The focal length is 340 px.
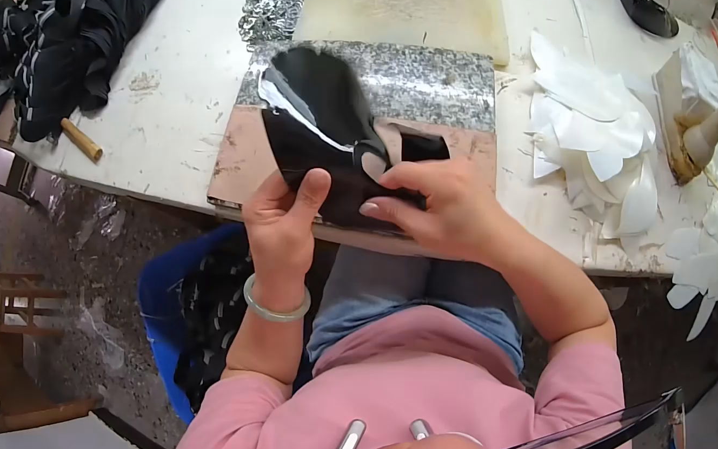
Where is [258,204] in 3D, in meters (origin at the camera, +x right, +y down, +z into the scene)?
(-0.081, -0.015, 0.260)

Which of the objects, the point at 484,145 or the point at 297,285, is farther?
the point at 484,145

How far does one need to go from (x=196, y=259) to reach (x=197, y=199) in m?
0.59

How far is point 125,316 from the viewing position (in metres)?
1.22

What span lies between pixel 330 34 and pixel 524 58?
31.6 centimetres

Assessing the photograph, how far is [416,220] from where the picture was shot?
10.30 inches

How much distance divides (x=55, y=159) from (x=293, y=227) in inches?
28.91

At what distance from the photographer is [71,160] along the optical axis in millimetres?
522

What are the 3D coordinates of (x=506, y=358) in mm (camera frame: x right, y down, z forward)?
(213, 194, 418)

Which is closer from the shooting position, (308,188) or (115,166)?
(308,188)

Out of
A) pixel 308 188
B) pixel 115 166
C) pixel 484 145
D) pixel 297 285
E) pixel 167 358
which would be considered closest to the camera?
pixel 308 188

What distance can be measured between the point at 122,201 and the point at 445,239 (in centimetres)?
157.7

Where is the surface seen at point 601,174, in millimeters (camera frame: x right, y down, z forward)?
(300, -49, 328)

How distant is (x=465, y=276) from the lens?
541 mm

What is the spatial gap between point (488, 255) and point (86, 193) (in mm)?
1969

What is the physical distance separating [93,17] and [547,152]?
0.92 m

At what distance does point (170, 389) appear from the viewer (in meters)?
0.87

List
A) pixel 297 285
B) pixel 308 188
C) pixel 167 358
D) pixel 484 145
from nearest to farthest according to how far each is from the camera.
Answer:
pixel 308 188 → pixel 297 285 → pixel 484 145 → pixel 167 358

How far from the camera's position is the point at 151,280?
37.67 inches

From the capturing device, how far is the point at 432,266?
52.5cm

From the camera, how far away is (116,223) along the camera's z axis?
128.0cm

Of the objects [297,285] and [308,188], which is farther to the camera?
[297,285]

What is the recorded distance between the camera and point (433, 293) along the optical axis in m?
0.53
